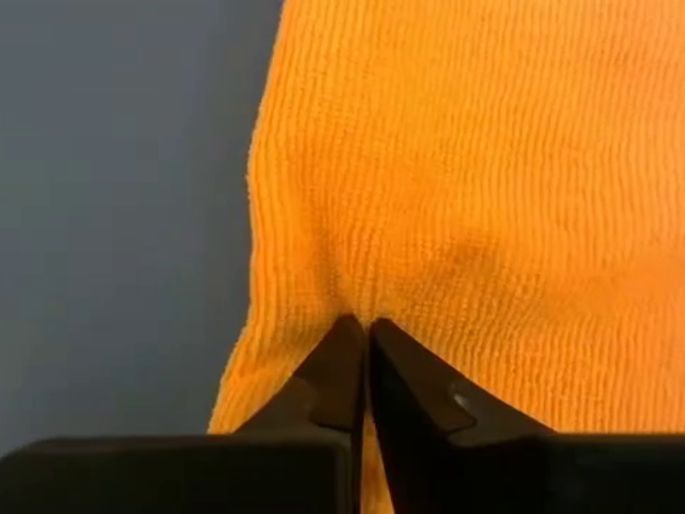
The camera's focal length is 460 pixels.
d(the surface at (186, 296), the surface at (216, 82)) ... 2 in
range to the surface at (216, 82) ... 4 in
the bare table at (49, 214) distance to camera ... 4 in
